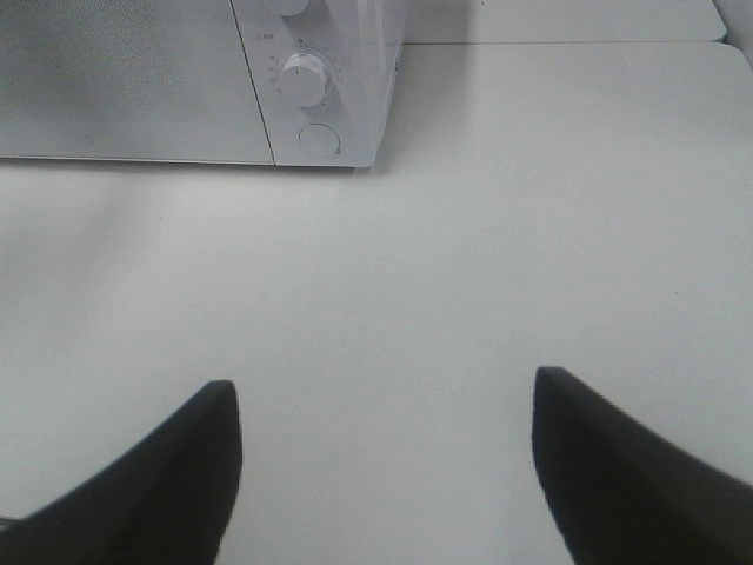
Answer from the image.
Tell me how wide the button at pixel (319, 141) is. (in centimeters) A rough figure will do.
I'd estimate 3 centimeters.
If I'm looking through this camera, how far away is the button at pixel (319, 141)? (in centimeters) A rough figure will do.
50 centimeters or so.
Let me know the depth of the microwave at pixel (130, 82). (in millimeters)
About 481 millimeters from the camera.
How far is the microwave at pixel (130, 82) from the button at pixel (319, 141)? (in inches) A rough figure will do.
I'd say 6 inches.
